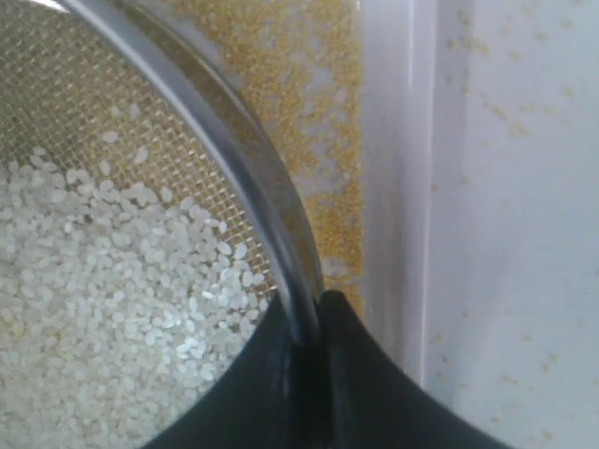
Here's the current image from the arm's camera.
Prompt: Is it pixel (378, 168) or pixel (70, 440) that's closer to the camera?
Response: Looks like pixel (378, 168).

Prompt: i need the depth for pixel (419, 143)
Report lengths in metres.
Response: The camera is 0.127 metres from pixel (419, 143).

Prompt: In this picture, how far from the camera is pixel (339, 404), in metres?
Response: About 0.072 metres.

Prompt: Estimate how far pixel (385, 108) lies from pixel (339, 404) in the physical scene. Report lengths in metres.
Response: About 0.079 metres apart.

